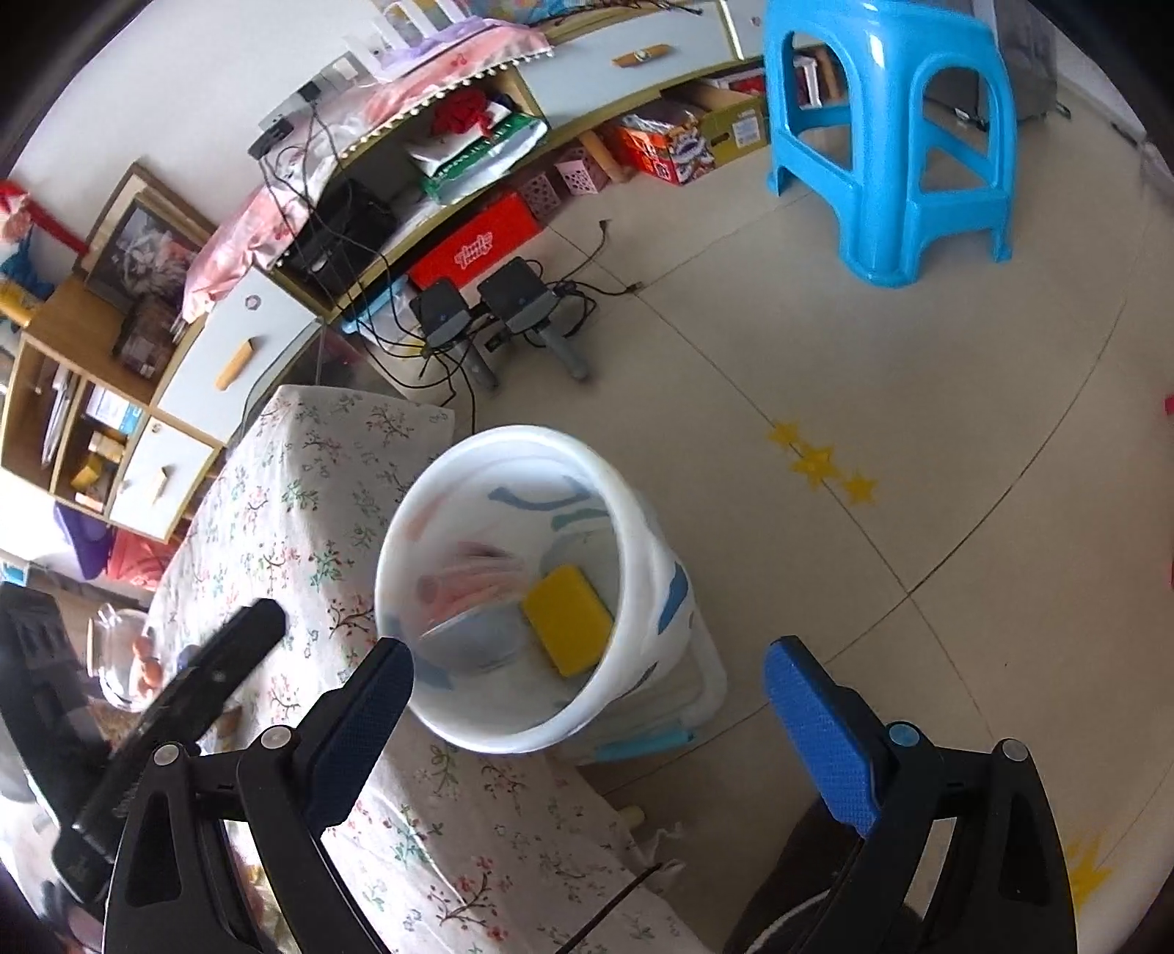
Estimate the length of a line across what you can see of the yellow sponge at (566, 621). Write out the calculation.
Physical size ≈ 6.4 cm
Opposite edges: (539, 638), (601, 601)
Apparent size = √((601 - 539)² + (638 - 601)²) = 72 px
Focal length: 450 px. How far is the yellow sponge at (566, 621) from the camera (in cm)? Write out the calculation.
Distance = focal length × physical size / apparent size = 450 × 6.4 / 72 = 40.0 cm
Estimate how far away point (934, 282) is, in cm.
48.4
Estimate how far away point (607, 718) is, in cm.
37.3
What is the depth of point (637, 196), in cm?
77.4
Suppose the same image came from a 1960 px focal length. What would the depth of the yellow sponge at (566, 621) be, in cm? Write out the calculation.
Distance = focal length × physical size / apparent size = 1960 × 6.4 / 72 = 174.2 cm
